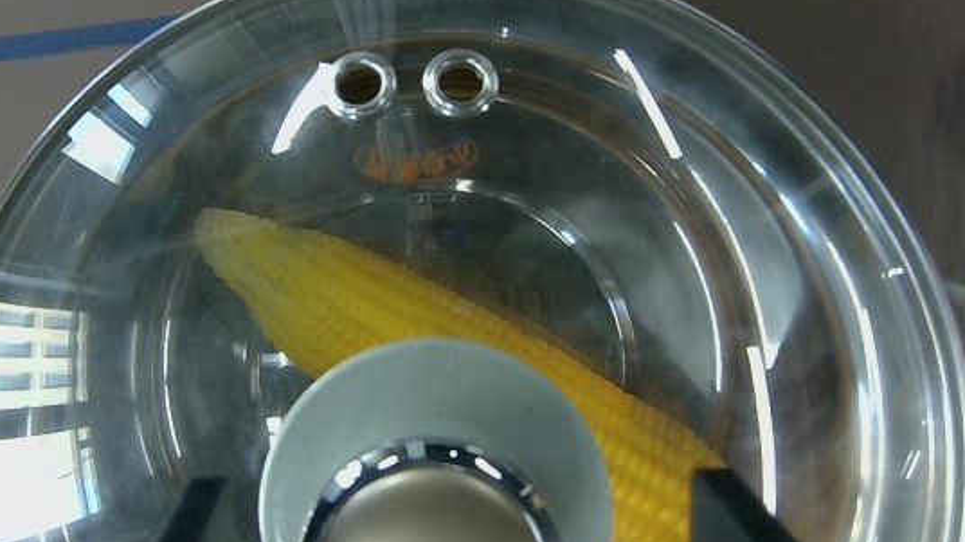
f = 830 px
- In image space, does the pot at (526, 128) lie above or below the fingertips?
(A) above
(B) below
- A
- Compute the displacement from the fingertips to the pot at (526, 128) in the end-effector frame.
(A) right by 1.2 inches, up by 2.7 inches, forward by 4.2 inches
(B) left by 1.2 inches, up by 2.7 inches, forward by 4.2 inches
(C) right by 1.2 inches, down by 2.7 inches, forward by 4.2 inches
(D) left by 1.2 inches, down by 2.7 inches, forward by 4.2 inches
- A
